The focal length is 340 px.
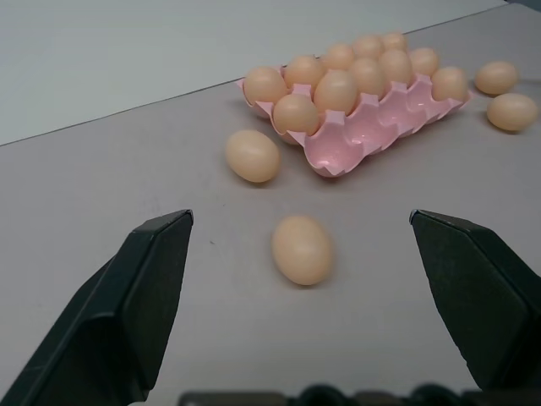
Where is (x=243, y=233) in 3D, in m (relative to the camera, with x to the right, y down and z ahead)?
(-0.020, 0.020, 0.242)

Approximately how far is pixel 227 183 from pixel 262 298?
9.9 centimetres

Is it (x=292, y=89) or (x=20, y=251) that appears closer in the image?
(x=20, y=251)

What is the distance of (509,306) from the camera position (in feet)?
0.206

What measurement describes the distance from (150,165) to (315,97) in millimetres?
158

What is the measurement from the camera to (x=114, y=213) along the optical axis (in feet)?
0.780

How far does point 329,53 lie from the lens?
33.5 cm

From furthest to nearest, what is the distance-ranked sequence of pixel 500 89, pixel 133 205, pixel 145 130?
pixel 500 89 > pixel 145 130 > pixel 133 205

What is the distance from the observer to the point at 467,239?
0.075 meters

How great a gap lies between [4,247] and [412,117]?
345 millimetres

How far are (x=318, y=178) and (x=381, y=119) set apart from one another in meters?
0.097

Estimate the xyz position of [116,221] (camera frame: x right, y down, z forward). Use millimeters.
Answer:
(-109, 12, 234)

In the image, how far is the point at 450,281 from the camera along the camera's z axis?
8.2 centimetres

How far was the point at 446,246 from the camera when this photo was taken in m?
0.084

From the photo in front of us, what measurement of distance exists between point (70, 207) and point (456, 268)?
0.245m

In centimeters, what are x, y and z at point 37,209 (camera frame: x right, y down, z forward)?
(-16.5, 0.3, 23.2)

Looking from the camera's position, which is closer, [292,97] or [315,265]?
[315,265]

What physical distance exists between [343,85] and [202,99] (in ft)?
0.453

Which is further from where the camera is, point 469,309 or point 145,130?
point 145,130

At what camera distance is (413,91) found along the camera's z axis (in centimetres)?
34.6

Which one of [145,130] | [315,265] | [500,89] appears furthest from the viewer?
[500,89]

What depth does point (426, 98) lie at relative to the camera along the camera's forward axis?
35.0 cm

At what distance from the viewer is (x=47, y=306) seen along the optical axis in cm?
19.3
